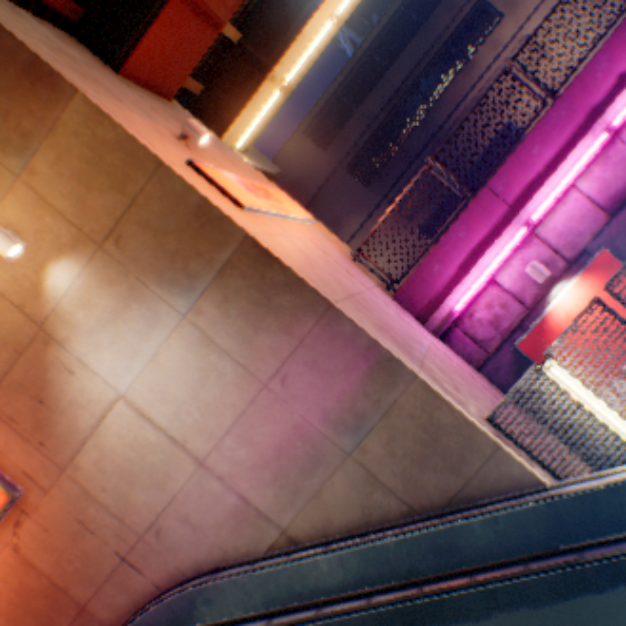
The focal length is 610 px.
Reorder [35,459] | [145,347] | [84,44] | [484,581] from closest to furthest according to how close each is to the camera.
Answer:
[484,581], [145,347], [35,459], [84,44]

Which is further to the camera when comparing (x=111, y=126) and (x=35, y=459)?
(x=35, y=459)

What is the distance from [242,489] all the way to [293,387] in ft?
5.60

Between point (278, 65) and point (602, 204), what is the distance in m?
10.1

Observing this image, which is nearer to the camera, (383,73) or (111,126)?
(111,126)

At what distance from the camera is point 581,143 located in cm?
1102

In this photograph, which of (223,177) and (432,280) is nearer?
(223,177)

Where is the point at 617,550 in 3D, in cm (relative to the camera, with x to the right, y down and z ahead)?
(295, 230, 546)

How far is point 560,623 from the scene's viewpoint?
221 inches

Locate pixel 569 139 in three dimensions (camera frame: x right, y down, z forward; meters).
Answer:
(5.05, -3.39, 11.26)

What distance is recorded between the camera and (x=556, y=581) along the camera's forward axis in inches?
220

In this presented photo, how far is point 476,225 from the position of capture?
11870mm

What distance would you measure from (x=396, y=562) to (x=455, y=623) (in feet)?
7.05

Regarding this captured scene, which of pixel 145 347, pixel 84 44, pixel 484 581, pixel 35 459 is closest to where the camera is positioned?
pixel 484 581

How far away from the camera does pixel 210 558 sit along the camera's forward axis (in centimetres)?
921

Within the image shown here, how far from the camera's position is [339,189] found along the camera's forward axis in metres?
33.2

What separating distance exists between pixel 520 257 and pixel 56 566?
31.1 feet

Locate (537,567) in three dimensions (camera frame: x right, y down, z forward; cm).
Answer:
(222, 250, 566)

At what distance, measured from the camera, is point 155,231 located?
8.91m

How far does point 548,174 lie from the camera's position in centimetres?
1142

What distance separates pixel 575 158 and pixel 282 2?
9.97m

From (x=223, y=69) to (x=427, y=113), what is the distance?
17.0 meters

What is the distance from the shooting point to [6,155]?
30.6ft
